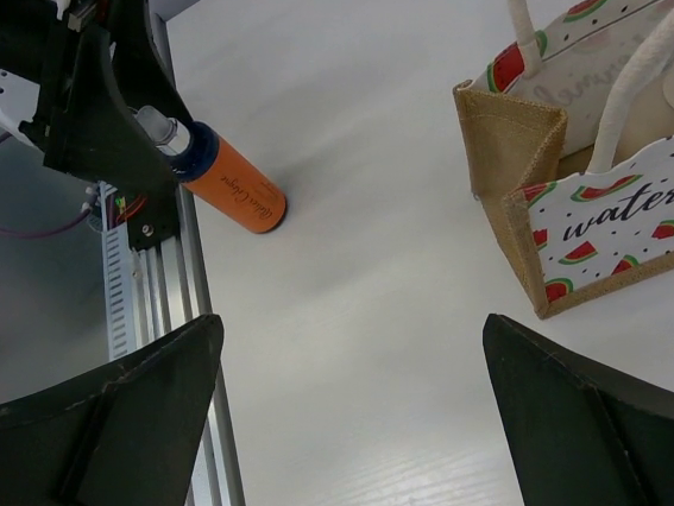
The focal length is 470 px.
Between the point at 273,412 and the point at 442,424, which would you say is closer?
the point at 442,424

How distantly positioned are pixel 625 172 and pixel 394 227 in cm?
22.8

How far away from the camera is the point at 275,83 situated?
0.584m

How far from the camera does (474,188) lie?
405 millimetres

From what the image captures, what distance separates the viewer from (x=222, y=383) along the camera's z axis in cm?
46.7

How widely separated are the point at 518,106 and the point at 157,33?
25.09 inches

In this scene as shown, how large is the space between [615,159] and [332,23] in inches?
16.89

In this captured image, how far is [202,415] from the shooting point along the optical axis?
0.133 meters

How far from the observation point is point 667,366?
322 mm

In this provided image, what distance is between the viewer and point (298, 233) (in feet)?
1.613

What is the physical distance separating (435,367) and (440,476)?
85 mm

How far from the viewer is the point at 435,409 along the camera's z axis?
37.7 cm

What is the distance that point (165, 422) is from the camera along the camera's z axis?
108 mm

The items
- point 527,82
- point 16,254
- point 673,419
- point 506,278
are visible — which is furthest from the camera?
point 16,254

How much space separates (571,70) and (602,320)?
0.187m

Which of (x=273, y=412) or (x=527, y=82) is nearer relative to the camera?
(x=527, y=82)

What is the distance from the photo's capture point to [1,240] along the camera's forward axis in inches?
27.56

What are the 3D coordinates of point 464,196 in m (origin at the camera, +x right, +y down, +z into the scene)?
(0.119, -0.053, 0.432)

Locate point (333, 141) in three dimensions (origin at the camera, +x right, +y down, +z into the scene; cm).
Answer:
(-0.3, -12.2, 51.5)

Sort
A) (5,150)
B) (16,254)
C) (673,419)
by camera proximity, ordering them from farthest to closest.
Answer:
(5,150) → (16,254) → (673,419)

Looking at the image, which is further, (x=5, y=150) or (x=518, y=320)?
(x=5, y=150)

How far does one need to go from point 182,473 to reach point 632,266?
35.3 centimetres

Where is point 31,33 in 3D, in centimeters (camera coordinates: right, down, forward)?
(-19.1, -13.7, 30.0)
